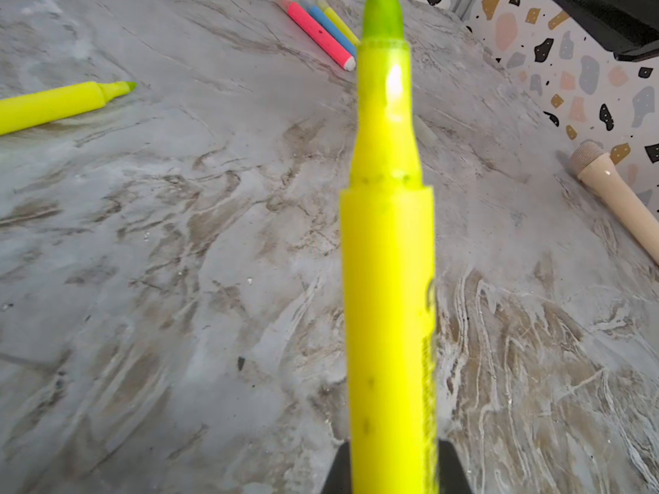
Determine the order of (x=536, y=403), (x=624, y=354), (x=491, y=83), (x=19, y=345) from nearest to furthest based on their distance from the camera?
(x=19, y=345) → (x=536, y=403) → (x=624, y=354) → (x=491, y=83)

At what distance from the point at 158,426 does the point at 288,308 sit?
0.08 meters

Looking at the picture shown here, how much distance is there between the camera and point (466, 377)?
0.846 feet

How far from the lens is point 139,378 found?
0.660 feet

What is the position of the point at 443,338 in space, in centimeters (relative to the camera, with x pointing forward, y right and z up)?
(27.2, 8.2, -6.1)

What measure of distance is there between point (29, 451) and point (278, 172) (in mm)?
198

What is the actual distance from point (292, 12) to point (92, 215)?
32.5cm

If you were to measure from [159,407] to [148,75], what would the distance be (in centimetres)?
23.0

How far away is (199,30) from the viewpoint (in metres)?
0.38

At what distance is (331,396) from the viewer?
8.77 inches

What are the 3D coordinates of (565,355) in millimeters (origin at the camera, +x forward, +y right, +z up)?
(302, 197, -85)

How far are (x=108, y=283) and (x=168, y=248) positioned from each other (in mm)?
34

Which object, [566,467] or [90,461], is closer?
[90,461]

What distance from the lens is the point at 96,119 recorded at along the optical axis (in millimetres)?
280

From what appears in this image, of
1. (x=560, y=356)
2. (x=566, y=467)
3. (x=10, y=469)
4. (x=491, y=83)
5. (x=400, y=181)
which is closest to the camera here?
(x=400, y=181)

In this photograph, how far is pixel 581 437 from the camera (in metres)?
0.26

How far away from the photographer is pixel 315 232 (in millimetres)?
288

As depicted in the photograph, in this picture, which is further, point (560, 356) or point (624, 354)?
point (624, 354)

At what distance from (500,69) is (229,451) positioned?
0.70 meters

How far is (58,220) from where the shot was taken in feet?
0.77

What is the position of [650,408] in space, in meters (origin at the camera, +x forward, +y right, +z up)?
(0.301, 0.278, -0.132)

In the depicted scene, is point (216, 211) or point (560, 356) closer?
point (216, 211)

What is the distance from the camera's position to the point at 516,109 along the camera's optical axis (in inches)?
22.78
